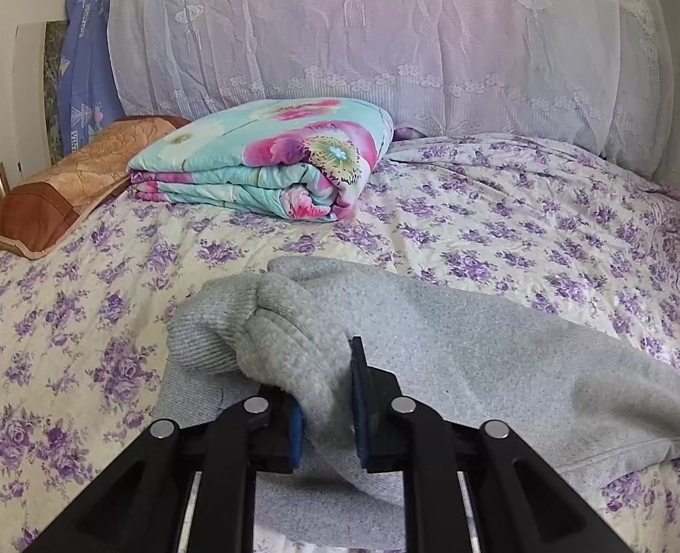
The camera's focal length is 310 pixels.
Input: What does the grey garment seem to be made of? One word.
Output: Fabric
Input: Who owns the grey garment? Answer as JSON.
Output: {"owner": null, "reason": "can't tell from the photo"}
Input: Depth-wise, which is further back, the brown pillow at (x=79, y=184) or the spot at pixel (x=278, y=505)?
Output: The brown pillow at (x=79, y=184)
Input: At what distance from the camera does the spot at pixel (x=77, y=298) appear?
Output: About 25.6 cm
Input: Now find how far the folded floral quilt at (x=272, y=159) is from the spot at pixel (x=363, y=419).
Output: About 38.7 cm
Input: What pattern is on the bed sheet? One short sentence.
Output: It has purple flowers on a pale background.
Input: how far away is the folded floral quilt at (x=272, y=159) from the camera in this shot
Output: About 39.1 cm
